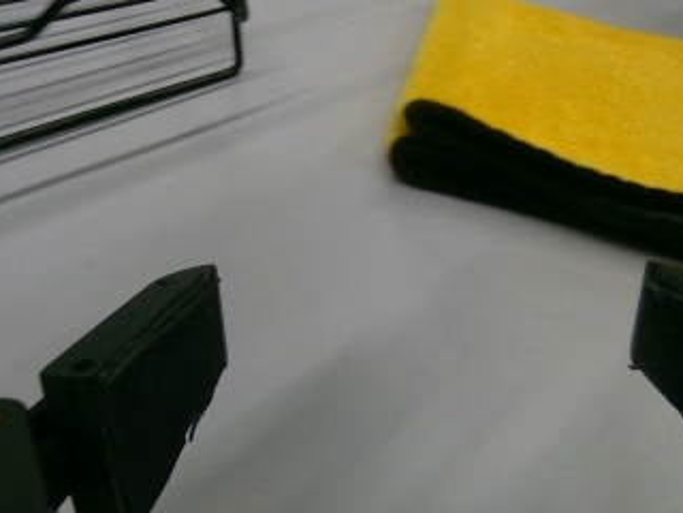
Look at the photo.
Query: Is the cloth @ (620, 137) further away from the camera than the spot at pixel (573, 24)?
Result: no
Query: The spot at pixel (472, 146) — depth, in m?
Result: 0.186 m
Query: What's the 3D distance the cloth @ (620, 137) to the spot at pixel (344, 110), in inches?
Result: 5.0 in
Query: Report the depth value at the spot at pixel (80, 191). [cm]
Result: 17.9 cm
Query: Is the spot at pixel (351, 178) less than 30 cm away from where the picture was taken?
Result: yes
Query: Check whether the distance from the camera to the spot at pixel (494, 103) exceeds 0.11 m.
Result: yes
